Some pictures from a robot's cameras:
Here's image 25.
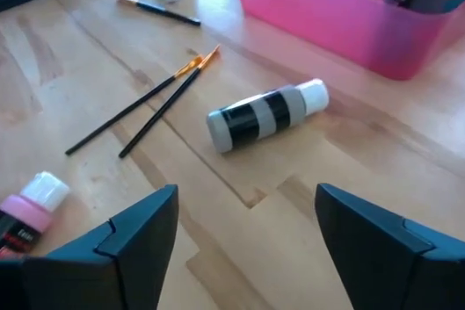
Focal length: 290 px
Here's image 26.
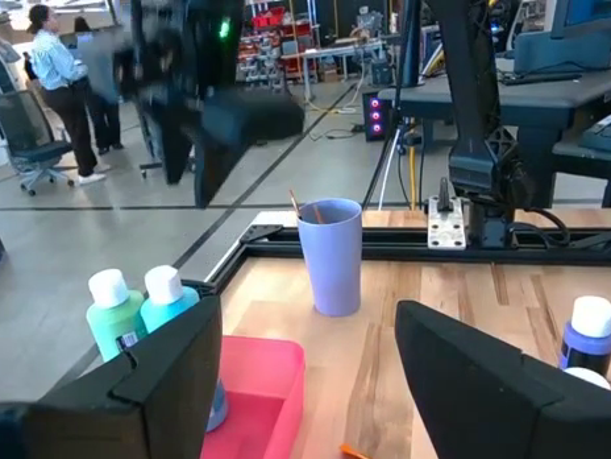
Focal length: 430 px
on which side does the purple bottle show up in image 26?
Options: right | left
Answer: right
